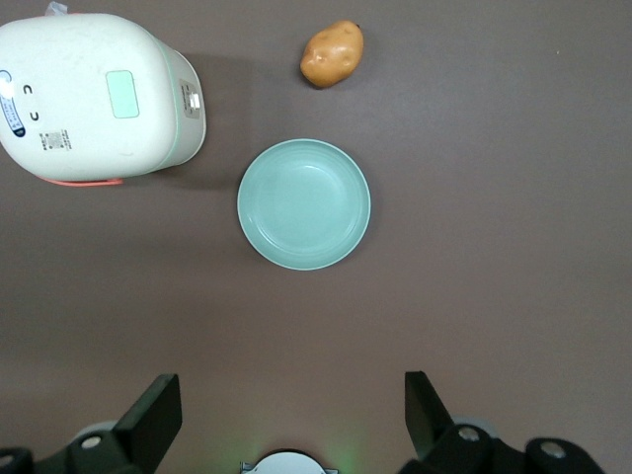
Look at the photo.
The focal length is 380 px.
Operator: Tell me how far the end effector's fingertips are from the button.
Robot: 34.8 cm
Operator: Estimate how much forward motion is left before the fingertips come level with the cooker.
Robot: 24.1 cm
Operator: Compute the x-y correction (gripper frame, no approach) needed to point the gripper at the cooker.
Robot: left 21.6 cm and up 16.6 cm
